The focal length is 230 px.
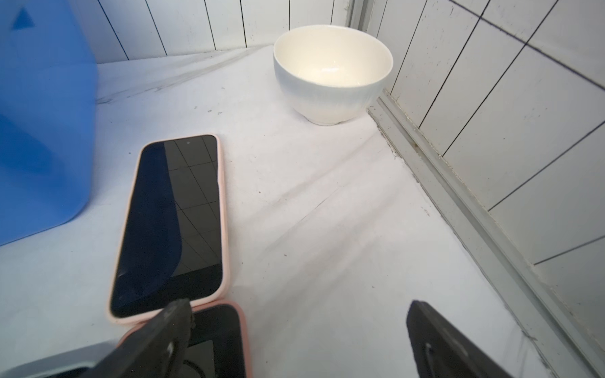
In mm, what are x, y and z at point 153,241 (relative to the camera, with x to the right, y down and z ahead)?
(-108, 35, 165)

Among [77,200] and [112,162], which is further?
[112,162]

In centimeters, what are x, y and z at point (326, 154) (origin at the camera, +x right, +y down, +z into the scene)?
(2.5, -3.4, 23.8)

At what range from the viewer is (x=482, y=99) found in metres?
0.246

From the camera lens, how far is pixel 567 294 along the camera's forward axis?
183mm

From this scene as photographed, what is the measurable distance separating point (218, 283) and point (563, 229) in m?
0.290

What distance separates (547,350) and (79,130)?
15.57 inches

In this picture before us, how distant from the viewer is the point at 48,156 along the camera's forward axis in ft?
0.500

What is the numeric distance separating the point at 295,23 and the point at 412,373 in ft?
1.427

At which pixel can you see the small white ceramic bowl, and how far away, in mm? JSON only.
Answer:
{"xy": [331, 72], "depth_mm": 307}

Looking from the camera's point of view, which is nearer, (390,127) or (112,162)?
(112,162)

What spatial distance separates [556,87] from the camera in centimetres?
19.1

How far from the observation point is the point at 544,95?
19.9 cm

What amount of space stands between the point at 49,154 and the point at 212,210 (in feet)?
0.365

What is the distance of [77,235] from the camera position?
17.4 cm

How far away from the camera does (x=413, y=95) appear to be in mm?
327

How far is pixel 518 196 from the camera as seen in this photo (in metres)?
0.228

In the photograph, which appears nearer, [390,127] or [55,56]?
[55,56]
